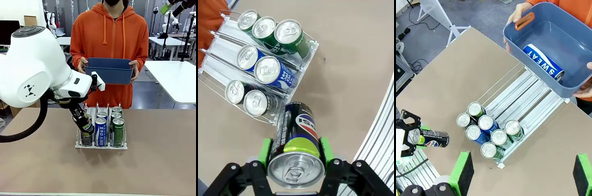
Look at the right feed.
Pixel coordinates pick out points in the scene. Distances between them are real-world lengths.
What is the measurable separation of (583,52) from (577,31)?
7.0 cm

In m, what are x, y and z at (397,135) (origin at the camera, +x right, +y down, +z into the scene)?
(-0.223, 0.084, 0.393)

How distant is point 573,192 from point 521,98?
42.8 centimetres

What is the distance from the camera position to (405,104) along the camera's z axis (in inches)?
36.35

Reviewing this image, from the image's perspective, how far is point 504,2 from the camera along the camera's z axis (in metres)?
2.250

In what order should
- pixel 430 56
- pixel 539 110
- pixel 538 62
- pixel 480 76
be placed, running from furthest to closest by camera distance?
pixel 430 56 > pixel 480 76 > pixel 539 110 > pixel 538 62

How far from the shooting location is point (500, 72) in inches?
33.38

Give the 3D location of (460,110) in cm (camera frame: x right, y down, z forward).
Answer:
(-14.9, 5.2, 82.7)

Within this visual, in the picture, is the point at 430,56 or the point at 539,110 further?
the point at 430,56

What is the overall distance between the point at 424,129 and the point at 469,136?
151 millimetres

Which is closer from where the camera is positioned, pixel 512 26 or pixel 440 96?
pixel 512 26

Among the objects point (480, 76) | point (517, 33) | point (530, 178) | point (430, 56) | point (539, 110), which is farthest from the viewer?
point (430, 56)

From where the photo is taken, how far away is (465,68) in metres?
0.907

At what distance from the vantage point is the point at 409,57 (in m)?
2.305

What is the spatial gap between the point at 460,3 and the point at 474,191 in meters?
2.549

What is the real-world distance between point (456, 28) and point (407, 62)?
0.748m

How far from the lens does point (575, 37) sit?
0.554 metres

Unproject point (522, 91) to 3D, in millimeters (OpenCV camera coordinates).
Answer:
(117, -26, 776)

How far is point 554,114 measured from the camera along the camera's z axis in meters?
0.713

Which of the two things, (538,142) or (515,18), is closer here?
(515,18)

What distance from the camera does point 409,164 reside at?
936mm

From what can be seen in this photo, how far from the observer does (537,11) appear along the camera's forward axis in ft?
1.868

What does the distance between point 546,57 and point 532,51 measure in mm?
50
